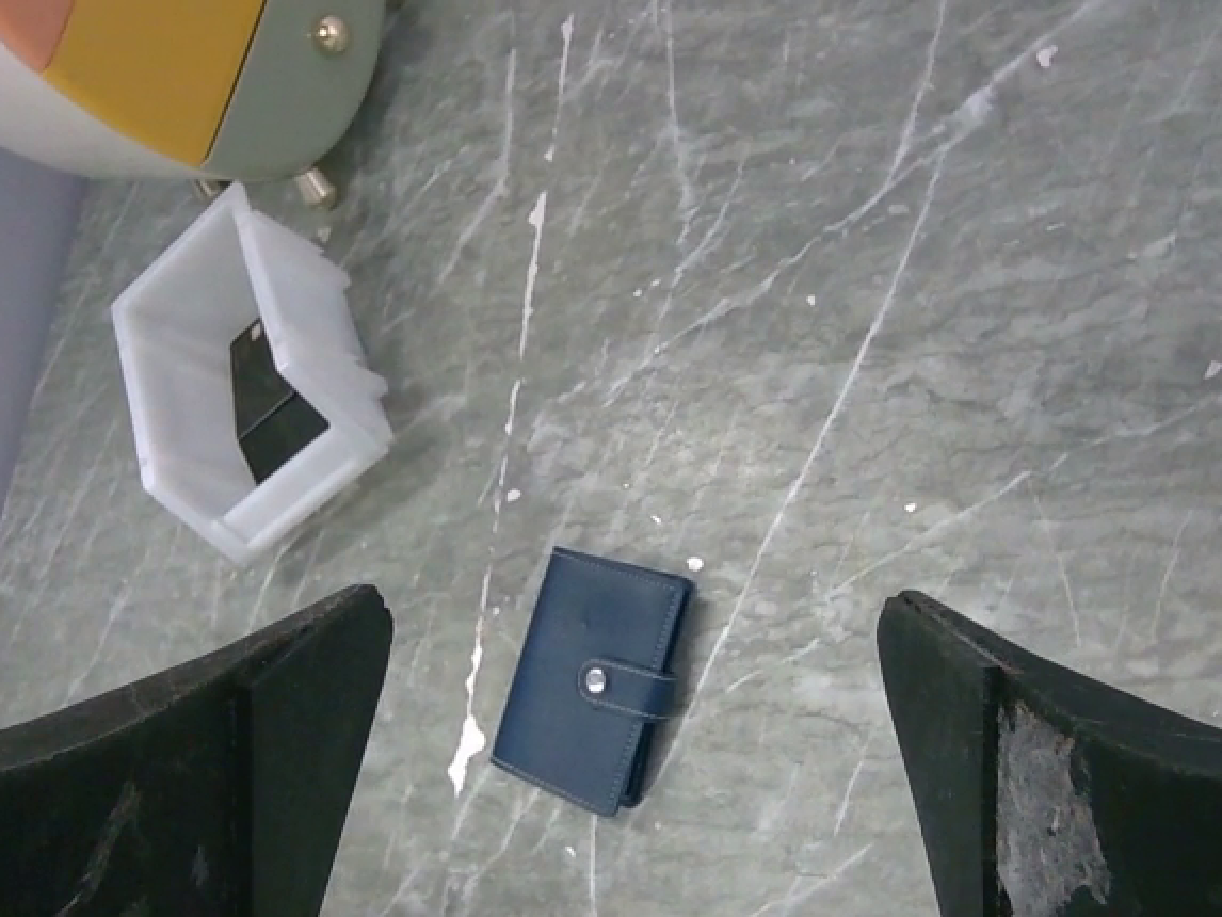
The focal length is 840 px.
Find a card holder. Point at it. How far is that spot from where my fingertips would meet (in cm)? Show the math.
Where the fingertips would meet: pixel (646, 600), depth: about 14.9 cm
Card holder: pixel (593, 687), depth: about 36.6 cm
Forward = object depth - fingertip depth = 36.6 - 14.9 = 21.7 cm
Right of the fingertips: about -2.8 cm
Down from the fingertips: about 6.2 cm
Total distance = sqrt(forward^2 + right^2 + down^2) = sqrt(21.7^2 + (-2.8)^2 + 6.2^2) = 22.7 cm
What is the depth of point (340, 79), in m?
0.519
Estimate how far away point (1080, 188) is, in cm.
33.9
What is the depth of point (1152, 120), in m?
0.332
